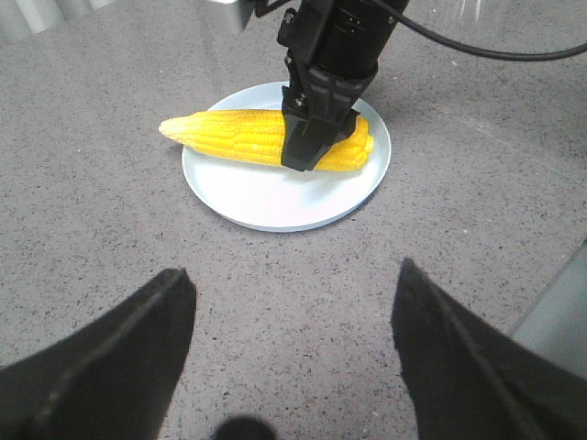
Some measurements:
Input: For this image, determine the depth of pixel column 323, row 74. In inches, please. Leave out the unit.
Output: 11.5
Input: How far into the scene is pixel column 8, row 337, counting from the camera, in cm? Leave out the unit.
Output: 31.7
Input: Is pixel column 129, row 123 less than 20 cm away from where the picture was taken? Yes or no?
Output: No.
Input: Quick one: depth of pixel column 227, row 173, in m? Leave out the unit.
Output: 0.400
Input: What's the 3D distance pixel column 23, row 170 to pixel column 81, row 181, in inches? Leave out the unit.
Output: 2.5
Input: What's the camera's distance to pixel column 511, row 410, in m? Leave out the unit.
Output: 0.069
